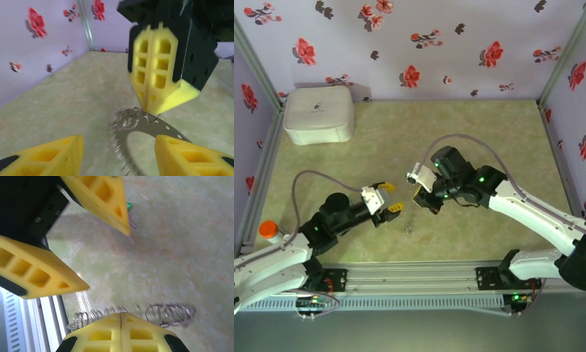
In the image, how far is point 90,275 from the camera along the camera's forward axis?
0.314 meters

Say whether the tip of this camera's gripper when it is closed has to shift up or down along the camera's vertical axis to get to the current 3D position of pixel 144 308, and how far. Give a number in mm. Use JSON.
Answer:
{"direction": "down", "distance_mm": 50}

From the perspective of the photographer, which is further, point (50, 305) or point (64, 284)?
point (50, 305)

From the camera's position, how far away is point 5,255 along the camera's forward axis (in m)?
0.086

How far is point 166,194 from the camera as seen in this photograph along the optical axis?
345mm

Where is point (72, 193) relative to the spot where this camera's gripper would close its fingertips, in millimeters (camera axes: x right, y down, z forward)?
(-38, -93, 20)

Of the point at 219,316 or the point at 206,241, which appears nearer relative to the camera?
the point at 219,316

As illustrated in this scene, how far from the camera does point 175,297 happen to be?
273 mm

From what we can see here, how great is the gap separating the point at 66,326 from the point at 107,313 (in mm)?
92

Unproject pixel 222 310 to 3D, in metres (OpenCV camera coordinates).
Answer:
(0.188, 0.083, 0.253)

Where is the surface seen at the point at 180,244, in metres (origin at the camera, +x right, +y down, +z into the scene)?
(0.132, -0.042, 0.302)

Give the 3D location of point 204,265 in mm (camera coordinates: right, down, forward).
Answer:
(172, 4, 281)

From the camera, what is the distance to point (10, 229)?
0.110 m

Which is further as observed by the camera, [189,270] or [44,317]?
[44,317]

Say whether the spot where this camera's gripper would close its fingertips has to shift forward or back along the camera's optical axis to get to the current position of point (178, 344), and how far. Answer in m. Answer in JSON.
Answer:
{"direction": "back", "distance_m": 0.036}

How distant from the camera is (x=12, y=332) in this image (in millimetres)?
305

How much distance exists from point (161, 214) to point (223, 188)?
6.04 inches

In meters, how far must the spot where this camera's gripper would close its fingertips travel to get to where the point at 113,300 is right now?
0.201

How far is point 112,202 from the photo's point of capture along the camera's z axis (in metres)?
0.090

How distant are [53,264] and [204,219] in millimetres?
331

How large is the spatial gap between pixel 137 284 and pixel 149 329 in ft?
0.733

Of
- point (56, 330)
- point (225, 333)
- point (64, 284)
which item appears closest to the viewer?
point (64, 284)

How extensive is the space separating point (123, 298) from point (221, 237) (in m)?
0.238

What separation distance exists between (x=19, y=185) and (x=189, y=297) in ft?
0.951

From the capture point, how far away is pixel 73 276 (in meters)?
0.104

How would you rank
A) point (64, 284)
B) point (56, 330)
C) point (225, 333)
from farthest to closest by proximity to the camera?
point (56, 330)
point (225, 333)
point (64, 284)

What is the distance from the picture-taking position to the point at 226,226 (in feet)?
0.974
